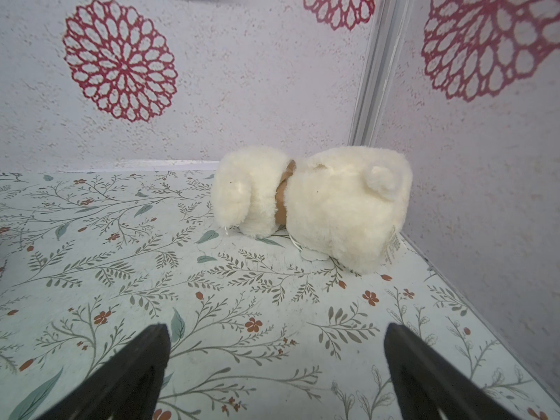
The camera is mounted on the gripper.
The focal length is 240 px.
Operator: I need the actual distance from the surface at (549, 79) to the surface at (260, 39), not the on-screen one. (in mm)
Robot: 387 mm
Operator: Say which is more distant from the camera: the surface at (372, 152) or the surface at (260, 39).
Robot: the surface at (260, 39)
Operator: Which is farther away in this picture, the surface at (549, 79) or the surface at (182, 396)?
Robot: the surface at (549, 79)
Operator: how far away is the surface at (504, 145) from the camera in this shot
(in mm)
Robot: 272 mm
